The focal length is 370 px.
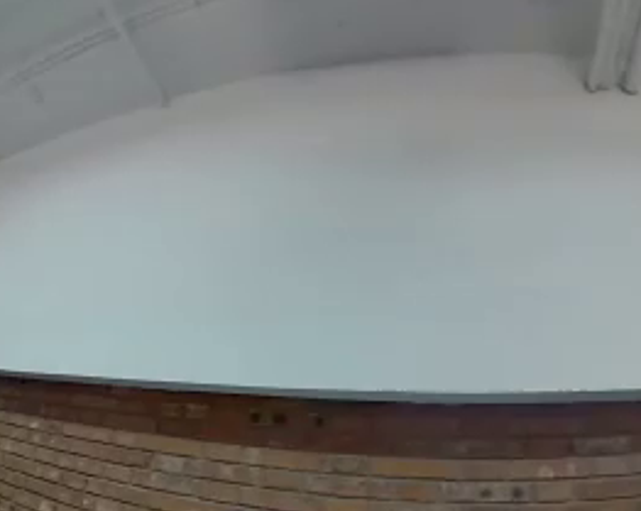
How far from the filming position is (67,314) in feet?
3.92

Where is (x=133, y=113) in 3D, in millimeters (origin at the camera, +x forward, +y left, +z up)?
(2086, 1100, 920)

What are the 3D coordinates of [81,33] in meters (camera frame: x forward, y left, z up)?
(1.734, 1.249, 1.332)

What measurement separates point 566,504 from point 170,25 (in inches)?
97.55

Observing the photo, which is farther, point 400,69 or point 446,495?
point 400,69

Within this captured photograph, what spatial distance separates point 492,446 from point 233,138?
5.023 ft

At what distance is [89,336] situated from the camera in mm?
1109

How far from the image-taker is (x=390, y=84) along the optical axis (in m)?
1.69

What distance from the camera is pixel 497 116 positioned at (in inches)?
56.78

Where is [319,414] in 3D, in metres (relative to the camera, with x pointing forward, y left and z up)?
(0.978, -0.008, -0.442)

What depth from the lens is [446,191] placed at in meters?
1.23

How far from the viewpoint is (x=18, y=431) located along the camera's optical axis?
3.417 ft

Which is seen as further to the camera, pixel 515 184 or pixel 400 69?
pixel 400 69

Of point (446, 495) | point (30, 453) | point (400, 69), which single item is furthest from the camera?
point (400, 69)

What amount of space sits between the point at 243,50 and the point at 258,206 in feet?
3.45

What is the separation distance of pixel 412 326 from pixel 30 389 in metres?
1.48

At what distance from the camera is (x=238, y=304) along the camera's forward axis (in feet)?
3.56

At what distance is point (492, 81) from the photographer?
62.78 inches

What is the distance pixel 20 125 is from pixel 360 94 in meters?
2.32

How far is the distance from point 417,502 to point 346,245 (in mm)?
747

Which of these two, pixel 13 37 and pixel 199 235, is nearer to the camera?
pixel 199 235

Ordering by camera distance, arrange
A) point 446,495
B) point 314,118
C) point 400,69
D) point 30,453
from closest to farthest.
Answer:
point 446,495
point 30,453
point 314,118
point 400,69

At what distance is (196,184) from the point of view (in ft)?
4.89
